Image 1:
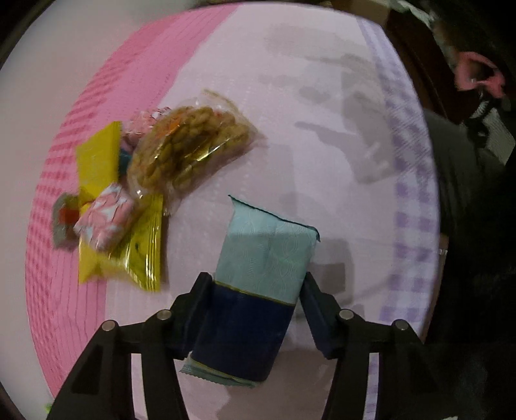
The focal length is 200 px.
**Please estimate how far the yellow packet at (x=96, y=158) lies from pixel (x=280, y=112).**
around 18.6 cm

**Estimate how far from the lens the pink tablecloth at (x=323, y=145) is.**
around 16.7 cm

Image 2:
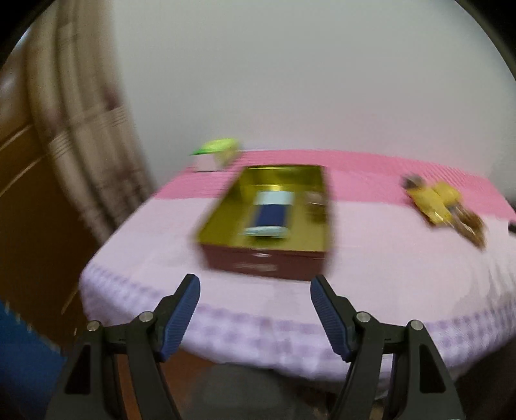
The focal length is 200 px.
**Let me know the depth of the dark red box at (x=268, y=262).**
around 22.8 cm

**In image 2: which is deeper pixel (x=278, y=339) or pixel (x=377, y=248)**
pixel (x=377, y=248)

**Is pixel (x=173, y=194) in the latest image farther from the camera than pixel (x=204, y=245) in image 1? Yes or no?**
yes

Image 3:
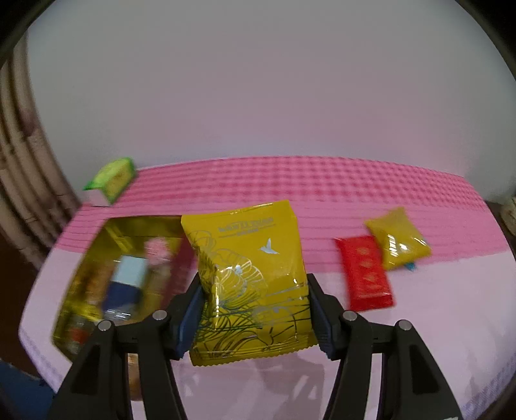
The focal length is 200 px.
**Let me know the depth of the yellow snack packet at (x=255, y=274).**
around 9.6 cm

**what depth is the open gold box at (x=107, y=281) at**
around 22.0 cm

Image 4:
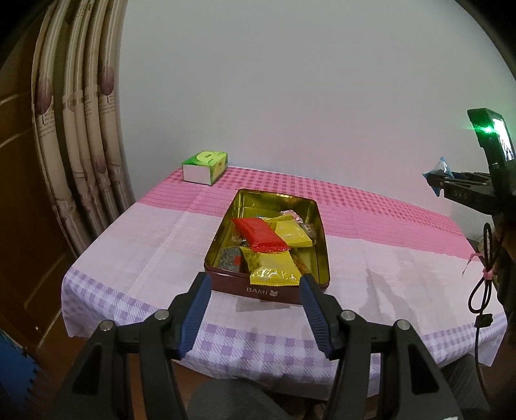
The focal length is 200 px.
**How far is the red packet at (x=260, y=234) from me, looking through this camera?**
around 30.3 cm

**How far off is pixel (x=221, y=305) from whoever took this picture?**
around 25.9 cm

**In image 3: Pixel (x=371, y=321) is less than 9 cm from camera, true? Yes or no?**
no

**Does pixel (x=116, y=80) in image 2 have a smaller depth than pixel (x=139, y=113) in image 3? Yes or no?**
no

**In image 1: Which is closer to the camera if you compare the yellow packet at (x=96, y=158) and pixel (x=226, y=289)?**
pixel (x=226, y=289)

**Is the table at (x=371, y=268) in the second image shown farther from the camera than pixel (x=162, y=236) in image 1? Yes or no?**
yes

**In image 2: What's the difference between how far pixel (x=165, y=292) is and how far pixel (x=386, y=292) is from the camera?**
around 4.9 cm

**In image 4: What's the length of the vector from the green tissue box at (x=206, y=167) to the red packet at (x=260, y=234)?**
around 30.9 cm

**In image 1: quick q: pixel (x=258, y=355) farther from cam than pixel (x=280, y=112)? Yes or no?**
no

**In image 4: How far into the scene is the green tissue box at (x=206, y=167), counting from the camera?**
around 52.0 cm

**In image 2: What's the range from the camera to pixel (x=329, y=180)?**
around 42.5 cm

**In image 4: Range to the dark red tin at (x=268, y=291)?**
around 25.7 cm

